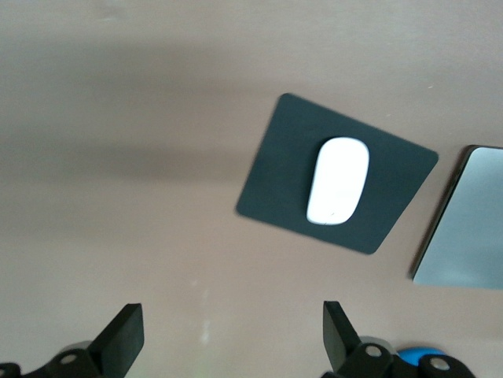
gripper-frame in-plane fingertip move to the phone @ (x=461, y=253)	right: 29.6 centimetres and down: 4.4 centimetres
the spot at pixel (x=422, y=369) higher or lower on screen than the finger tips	lower
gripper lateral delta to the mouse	right: 10.8 centimetres
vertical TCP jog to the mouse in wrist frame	up: 7.3 centimetres
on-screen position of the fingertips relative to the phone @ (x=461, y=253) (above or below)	below
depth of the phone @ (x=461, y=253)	41.5 centimetres
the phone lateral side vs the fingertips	right
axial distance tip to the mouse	18.4 centimetres
